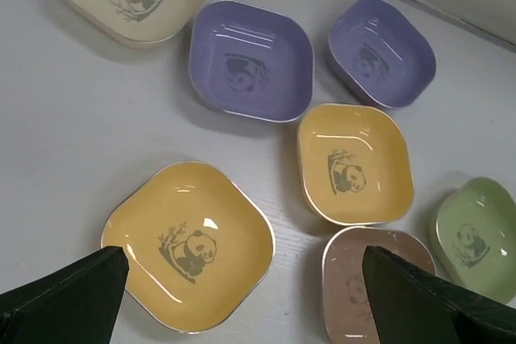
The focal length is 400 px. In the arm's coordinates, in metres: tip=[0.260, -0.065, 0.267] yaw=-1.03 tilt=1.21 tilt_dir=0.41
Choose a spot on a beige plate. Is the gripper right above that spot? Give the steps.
Beige plate: at (140, 0)
Where the gripper would land: (171, 302)
Gap right in the image ≈ -0.054 m
Gap up in the image ≈ 0.334 m
Image right, in the arm's axes = (cos(yaw), sin(yaw)) = (cos(-1.03), sin(-1.03)) = (0.515, -0.857)
Image up, in the arm's axes = (-sin(yaw), cos(yaw)) = (0.857, 0.515)
Move = gap right * image right + gap up * image up = -0.054 * (0.515, -0.857) + 0.334 * (0.857, 0.515) = (0.258, 0.218) m
Goal = tip + move = (0.260, -0.065) + (0.258, 0.218) = (0.518, 0.153) m
Length of the move = sqrt(0.258^2 + 0.218^2) = 0.338 m
Lined up (within 0.02 m)? 0.338 >= 0.02, so no
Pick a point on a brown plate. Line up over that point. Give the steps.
Brown plate: at (350, 327)
Where the gripper would land: (171, 302)
Gap right in the image ≈ 0.195 m
Gap up in the image ≈ -0.023 m
Image right, in the arm's axes = (cos(yaw), sin(yaw)) = (cos(-1.03), sin(-1.03)) = (0.515, -0.857)
Image up, in the arm's axes = (-sin(yaw), cos(yaw)) = (0.857, 0.515)
Move = gap right * image right + gap up * image up = 0.195 * (0.515, -0.857) + (-0.023) * (0.857, 0.515) = (0.081, -0.179) m
Goal = tip + move = (0.260, -0.065) + (0.081, -0.179) = (0.341, -0.244) m
Length of the move = sqrt(0.081^2 + (-0.179)^2) = 0.196 m
Lined up already (within 0.02 m)? 0.196 >= 0.02, so no
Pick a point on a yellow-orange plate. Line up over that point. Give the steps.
Yellow-orange plate: at (354, 164)
Where the gripper would land: (171, 302)
Gap right in the image ≈ 0.212 m
Gap up in the image ≈ 0.168 m
Image right, in the arm's axes = (cos(yaw), sin(yaw)) = (cos(-1.03), sin(-1.03)) = (0.515, -0.857)
Image up, in the arm's axes = (-sin(yaw), cos(yaw)) = (0.857, 0.515)
Move = gap right * image right + gap up * image up = 0.212 * (0.515, -0.857) + 0.168 * (0.857, 0.515) = (0.253, -0.095) m
Goal = tip + move = (0.260, -0.065) + (0.253, -0.095) = (0.513, -0.160) m
Length of the move = sqrt(0.253^2 + (-0.095)^2) = 0.270 m
Lined up already (within 0.02 m)? 0.270 >= 0.02, so no
